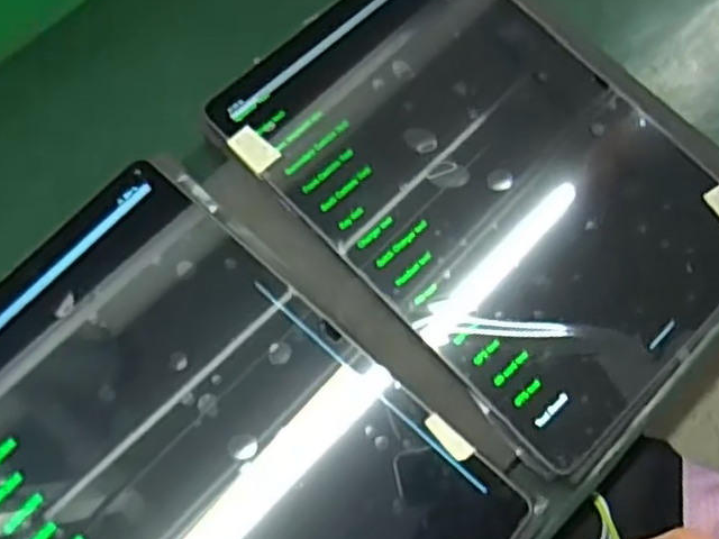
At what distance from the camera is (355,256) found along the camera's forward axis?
370 mm

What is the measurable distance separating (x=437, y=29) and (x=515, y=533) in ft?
0.835

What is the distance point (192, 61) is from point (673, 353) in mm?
306

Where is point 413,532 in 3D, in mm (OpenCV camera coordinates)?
(26, 115, 336)

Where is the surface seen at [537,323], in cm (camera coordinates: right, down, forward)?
(8.6, 2.5, 35.2)

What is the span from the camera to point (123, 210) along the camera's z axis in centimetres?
38.4

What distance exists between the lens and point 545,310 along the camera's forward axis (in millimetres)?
354

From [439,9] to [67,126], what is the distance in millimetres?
211

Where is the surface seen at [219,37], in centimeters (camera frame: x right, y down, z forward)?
(-7.8, -13.5, 44.9)

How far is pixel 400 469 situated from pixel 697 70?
0.913 ft

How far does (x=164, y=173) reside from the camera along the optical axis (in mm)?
390

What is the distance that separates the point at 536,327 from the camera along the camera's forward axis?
13.83 inches

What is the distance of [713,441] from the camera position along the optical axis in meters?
1.043

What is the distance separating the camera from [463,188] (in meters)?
0.373

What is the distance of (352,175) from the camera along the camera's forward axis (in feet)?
1.250

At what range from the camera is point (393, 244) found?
0.370 metres

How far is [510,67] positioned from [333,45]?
0.313 feet
